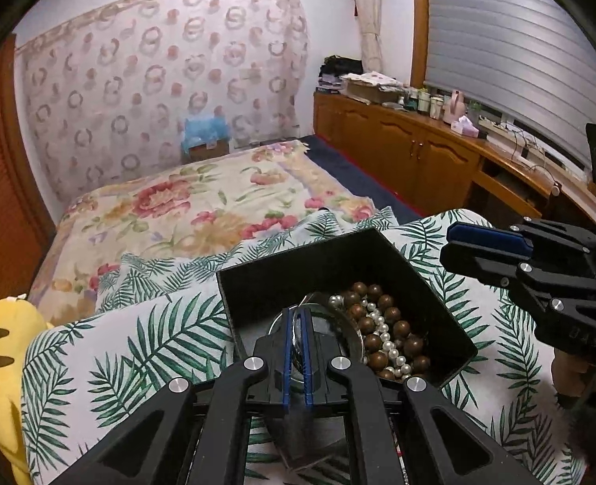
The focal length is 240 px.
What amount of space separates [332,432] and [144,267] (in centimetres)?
61.8

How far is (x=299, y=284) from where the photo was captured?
0.607ft

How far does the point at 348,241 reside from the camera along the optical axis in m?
0.183

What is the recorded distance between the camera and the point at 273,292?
178 mm

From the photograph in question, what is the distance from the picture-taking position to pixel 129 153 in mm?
1428

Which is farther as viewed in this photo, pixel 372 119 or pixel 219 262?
pixel 372 119

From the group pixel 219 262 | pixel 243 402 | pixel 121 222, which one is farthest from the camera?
pixel 121 222

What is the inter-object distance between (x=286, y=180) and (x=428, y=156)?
32.96 inches

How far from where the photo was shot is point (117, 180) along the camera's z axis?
1.478 m

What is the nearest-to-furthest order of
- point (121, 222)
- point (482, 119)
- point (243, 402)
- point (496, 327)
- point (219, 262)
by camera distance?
point (243, 402) → point (496, 327) → point (219, 262) → point (121, 222) → point (482, 119)

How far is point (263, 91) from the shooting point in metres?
1.660

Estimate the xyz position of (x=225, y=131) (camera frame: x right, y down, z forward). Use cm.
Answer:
(-55.1, -85.0, 166.0)

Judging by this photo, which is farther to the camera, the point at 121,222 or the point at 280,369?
the point at 121,222

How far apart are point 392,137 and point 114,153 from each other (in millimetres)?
1979

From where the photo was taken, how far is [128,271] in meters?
0.467

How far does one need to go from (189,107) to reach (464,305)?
196.7 cm

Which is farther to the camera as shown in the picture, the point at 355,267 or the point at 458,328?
the point at 355,267

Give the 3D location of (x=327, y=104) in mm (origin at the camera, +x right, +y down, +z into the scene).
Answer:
(249, -1157, 1789)

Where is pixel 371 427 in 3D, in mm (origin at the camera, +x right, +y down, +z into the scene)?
(19, 48, 48)

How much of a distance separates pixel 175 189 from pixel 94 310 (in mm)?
637

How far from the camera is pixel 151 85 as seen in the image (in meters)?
1.231

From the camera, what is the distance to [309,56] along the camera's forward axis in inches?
64.03

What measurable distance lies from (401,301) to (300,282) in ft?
0.267
